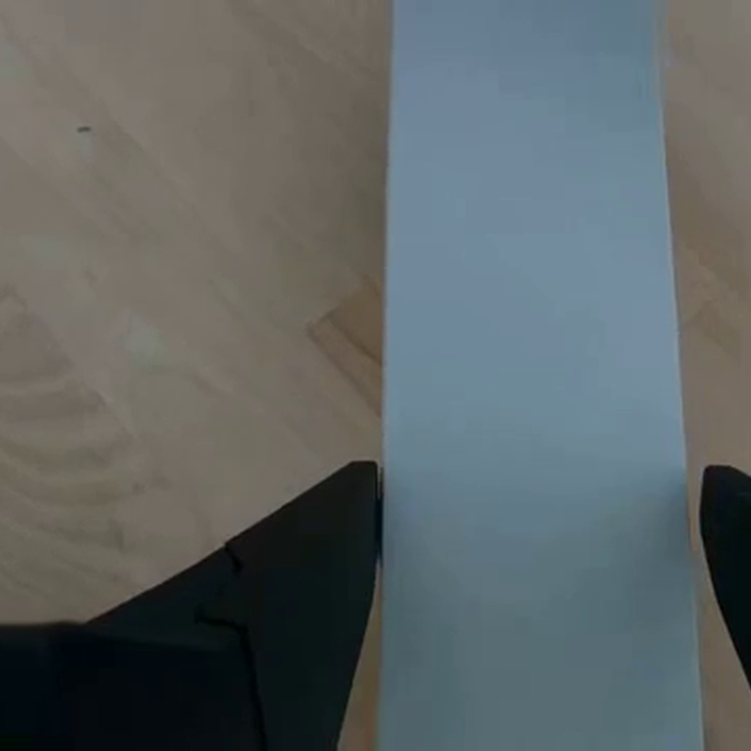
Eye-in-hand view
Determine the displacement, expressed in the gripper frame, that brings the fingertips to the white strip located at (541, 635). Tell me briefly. Head 0.0cm to the right, 1.6cm down and 1.5cm back.
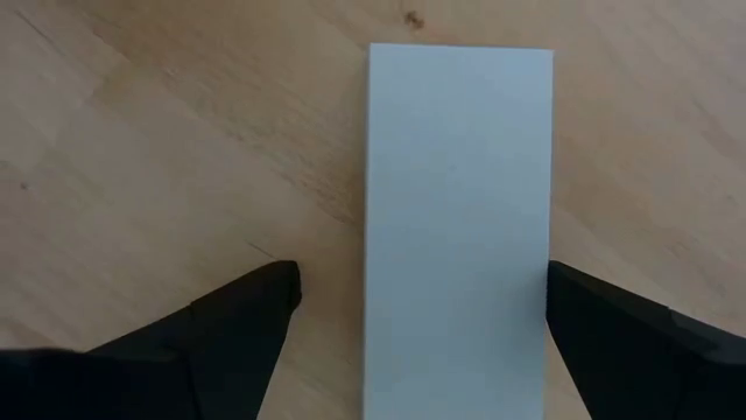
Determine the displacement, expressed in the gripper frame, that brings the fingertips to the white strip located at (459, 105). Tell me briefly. Head 1.2cm to the right, 4.7cm up and 0.7cm forward.
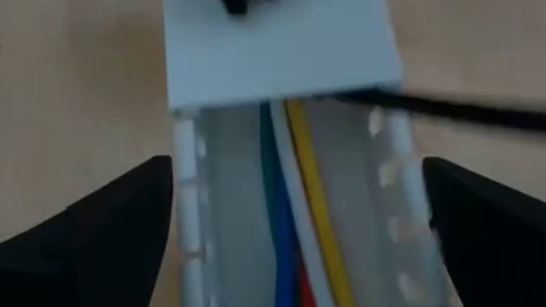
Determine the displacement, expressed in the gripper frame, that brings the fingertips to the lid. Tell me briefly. Head 0.2cm to the right, 3.4cm up and 0.1cm forward.
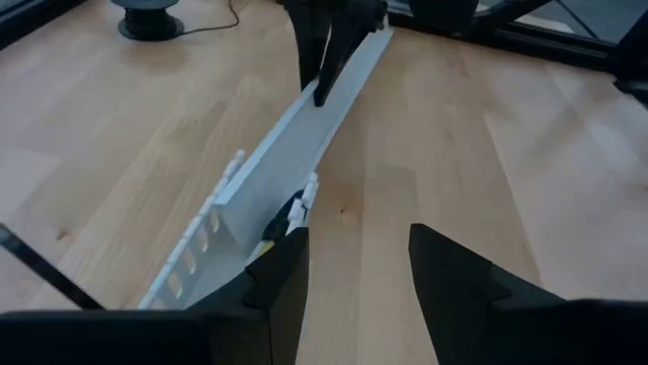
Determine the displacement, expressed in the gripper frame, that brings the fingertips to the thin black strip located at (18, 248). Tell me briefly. Head 18.5cm to the left, 4.1cm down and 6.3cm forward.
